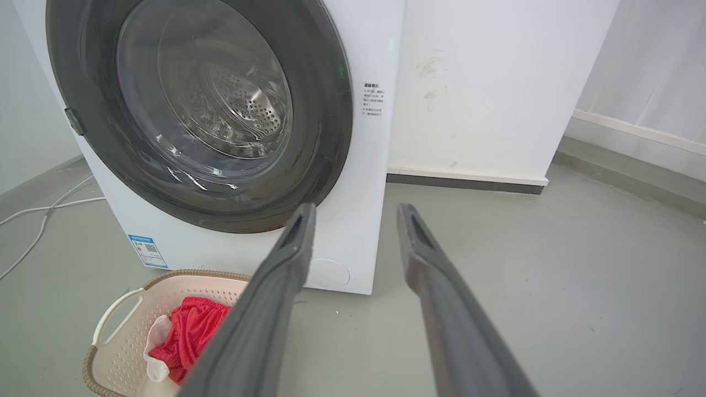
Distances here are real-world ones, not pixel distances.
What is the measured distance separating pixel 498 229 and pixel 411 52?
26.29 inches

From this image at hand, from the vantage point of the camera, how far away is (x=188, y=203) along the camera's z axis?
0.533 m

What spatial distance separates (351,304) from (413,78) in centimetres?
75.8

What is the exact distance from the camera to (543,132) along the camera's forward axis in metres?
0.977

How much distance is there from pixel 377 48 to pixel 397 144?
0.711 metres

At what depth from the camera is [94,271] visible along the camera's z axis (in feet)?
2.450

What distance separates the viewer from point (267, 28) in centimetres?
35.3

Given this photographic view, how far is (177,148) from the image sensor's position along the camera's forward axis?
0.533 m

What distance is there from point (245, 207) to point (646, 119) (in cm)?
178.8

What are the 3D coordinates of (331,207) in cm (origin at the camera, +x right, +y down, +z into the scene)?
(-3.6, 2.1, 52.9)

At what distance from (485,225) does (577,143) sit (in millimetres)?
957

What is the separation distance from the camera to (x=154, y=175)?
1.674ft

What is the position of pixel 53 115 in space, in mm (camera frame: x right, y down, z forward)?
(-1165, -320, 1013)

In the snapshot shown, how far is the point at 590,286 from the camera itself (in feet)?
2.429

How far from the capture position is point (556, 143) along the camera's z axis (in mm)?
992

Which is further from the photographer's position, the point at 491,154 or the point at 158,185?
the point at 491,154

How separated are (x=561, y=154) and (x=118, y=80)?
1.715m

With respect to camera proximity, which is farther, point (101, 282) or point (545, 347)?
point (101, 282)

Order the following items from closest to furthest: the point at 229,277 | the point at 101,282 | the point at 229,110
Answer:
the point at 229,110, the point at 229,277, the point at 101,282

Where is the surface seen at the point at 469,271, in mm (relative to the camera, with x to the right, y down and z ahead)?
(344, 216, 784)

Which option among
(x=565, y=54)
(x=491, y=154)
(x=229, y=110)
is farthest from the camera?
(x=491, y=154)

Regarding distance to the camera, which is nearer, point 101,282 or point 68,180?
point 101,282

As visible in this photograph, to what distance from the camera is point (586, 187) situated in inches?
46.26
